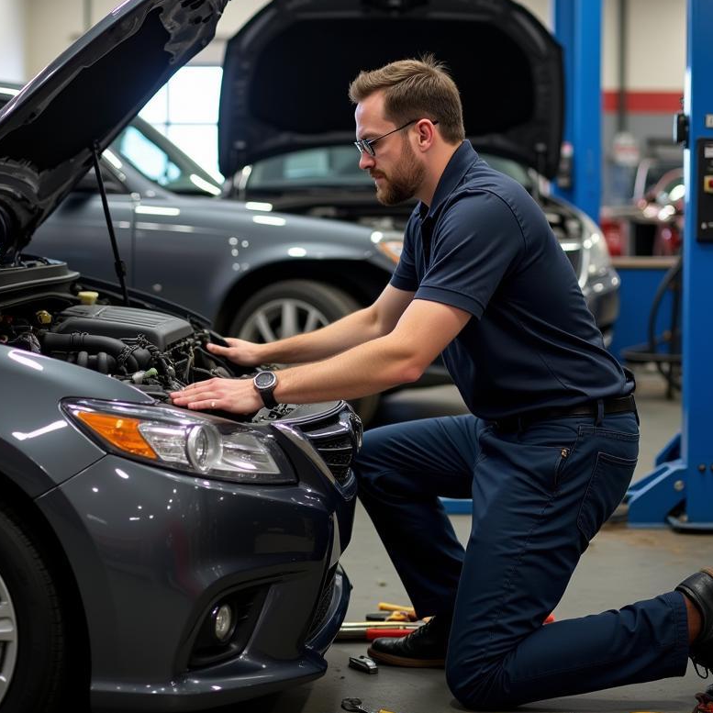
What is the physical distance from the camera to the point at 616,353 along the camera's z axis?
27.0 ft

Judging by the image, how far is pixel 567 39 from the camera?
10.5 meters

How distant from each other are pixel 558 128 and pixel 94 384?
422 centimetres

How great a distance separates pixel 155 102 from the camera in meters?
19.6

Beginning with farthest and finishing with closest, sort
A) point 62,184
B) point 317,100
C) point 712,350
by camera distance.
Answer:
point 317,100 → point 712,350 → point 62,184

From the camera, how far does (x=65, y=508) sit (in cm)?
225

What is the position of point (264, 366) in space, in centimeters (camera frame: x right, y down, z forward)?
(-25, 3, 343)

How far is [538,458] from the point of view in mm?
2770

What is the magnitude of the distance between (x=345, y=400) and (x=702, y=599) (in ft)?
2.99

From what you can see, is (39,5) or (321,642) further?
(39,5)

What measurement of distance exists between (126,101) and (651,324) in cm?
446

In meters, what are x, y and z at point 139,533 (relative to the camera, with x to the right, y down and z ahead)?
(-0.38, 0.31, 2.24)

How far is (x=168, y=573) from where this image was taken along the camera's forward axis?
2.25m

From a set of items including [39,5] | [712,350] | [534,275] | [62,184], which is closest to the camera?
[534,275]

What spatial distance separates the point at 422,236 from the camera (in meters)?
3.01

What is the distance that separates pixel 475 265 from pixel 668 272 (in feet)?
17.5

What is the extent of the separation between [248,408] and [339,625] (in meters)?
0.54

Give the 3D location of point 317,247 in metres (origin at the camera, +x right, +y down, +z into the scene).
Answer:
(-0.17, -0.48, 5.54)

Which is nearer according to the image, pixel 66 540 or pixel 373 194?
pixel 66 540

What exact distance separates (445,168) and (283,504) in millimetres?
950

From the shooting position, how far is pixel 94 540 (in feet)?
7.37

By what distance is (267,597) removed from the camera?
2.39 m

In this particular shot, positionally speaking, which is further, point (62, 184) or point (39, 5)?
point (39, 5)
